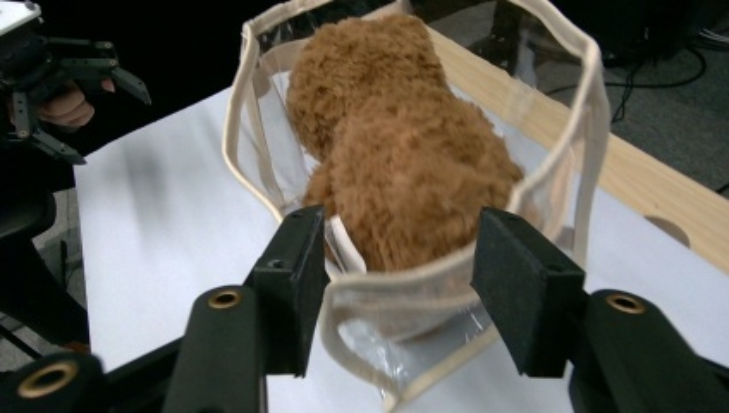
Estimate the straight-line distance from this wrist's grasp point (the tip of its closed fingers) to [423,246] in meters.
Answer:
0.080

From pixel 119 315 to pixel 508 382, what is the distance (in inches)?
14.54

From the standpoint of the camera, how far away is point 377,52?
266mm

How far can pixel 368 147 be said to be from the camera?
0.742ft

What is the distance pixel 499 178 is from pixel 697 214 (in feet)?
0.976

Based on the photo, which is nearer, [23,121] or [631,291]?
[631,291]

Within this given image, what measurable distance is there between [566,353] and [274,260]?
0.061 meters

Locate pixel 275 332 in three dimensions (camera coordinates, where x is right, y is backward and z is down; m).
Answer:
(-0.017, -0.073, 0.025)

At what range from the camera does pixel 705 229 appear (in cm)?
34.2

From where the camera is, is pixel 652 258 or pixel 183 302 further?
pixel 183 302

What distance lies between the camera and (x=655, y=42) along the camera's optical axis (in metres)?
1.423

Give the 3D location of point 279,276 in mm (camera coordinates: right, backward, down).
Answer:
(-16, -70, 13)

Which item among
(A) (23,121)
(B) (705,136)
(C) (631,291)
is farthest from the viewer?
(B) (705,136)

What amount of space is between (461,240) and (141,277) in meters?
0.366

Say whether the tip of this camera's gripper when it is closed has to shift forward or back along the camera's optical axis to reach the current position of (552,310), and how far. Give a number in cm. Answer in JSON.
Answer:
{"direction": "back", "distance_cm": 4.2}

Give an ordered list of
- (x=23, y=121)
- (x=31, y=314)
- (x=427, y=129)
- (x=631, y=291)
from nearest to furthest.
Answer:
(x=427, y=129)
(x=631, y=291)
(x=23, y=121)
(x=31, y=314)

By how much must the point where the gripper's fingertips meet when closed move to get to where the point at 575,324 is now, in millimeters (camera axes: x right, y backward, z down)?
(30, 44, 15)

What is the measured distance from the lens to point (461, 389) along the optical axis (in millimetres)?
281

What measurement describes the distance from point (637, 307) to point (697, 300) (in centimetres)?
30.7

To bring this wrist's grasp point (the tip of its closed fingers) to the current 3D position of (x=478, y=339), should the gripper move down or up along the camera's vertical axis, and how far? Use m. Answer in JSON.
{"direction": "down", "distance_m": 0.100}

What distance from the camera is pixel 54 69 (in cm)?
37.0

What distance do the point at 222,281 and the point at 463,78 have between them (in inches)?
15.63

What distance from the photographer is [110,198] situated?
0.484 meters

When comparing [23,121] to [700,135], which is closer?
[23,121]

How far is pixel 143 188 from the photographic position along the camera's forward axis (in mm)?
486

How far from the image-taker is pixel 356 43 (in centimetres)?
27.0

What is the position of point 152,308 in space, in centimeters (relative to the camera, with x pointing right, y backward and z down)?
(-21.4, -37.5, 10.3)
